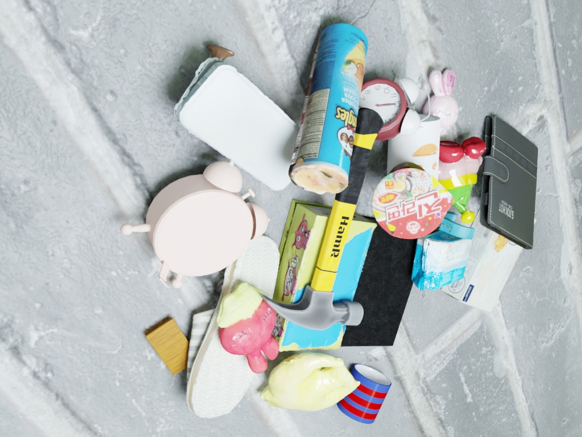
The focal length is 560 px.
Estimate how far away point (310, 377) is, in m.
0.864
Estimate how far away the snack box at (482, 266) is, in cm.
107.8
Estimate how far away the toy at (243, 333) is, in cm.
77.8
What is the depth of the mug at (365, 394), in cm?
101.1
